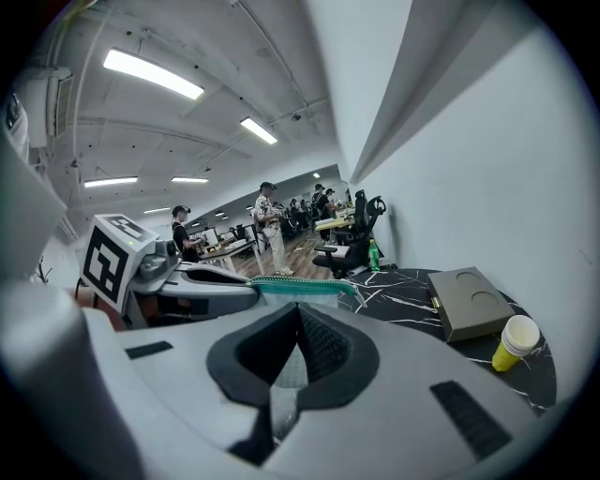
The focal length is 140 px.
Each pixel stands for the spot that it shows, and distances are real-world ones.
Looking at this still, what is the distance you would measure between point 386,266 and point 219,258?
2159mm

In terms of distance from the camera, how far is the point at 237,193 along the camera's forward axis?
4662mm

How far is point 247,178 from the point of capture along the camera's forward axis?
14.552 feet

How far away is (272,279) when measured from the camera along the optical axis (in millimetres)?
160

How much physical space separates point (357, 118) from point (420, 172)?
0.735m

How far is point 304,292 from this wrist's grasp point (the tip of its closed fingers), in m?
0.054

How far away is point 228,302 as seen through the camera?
13.0 centimetres

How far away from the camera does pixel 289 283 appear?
0.157 meters

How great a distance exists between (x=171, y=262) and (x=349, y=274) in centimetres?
109.0

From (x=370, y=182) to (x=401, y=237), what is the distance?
107.4 cm

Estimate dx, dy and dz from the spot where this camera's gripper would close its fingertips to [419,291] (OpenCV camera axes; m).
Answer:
(0.407, 0.132, 0.262)

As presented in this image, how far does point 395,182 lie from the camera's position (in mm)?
989

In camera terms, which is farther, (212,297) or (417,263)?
(417,263)

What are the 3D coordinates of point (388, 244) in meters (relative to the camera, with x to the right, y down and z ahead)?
(1.115, 0.109, 1.594)

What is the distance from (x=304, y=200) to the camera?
5010 mm

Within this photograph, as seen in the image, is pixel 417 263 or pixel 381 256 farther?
pixel 381 256

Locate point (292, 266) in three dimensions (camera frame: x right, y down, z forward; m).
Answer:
(-0.127, 0.627, 2.790)

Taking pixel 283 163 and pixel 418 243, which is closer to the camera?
pixel 418 243

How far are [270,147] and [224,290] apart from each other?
15.938 feet

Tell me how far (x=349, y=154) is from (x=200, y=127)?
121.18 inches

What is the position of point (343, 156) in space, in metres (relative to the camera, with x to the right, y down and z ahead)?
(1.092, -1.959, 3.140)

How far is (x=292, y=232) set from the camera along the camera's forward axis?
5372mm

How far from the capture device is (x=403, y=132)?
60.9 centimetres

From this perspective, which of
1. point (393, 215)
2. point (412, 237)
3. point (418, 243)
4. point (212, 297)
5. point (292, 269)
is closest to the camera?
point (212, 297)

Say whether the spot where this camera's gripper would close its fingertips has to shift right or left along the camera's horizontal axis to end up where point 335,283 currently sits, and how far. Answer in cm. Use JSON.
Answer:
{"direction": "right", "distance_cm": 4.9}

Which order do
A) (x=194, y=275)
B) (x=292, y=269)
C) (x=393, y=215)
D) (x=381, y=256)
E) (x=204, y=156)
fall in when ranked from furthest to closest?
(x=204, y=156), (x=292, y=269), (x=381, y=256), (x=393, y=215), (x=194, y=275)

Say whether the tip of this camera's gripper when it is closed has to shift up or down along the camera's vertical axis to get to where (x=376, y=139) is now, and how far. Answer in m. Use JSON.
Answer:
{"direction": "up", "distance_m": 0.818}
